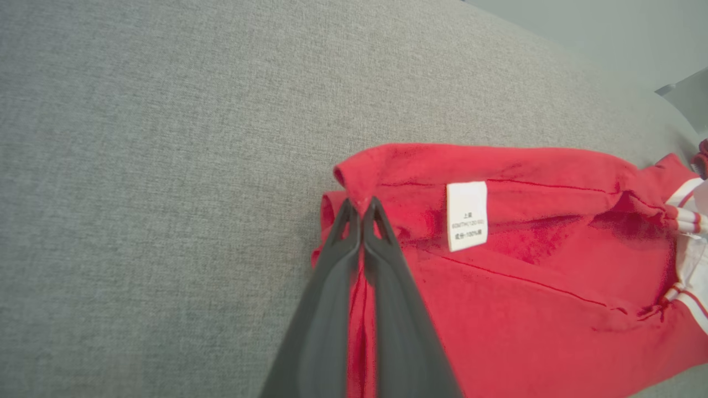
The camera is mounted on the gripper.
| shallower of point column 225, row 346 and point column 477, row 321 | Point column 225, row 346. |
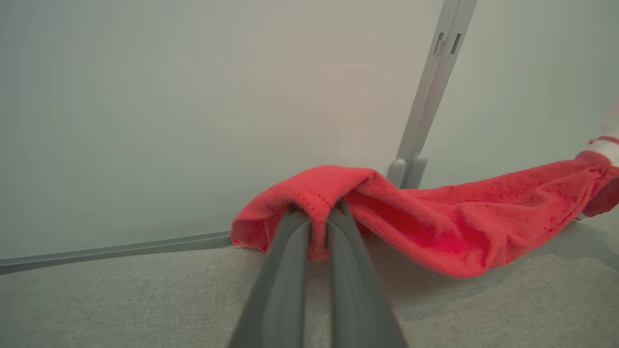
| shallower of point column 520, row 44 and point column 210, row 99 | Point column 210, row 99. |
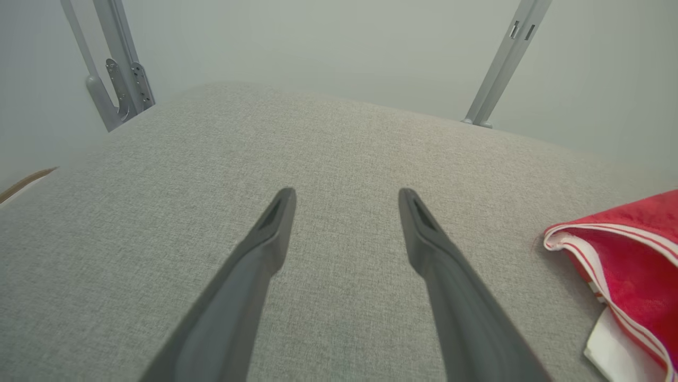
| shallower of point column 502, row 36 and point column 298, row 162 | Point column 298, row 162. |
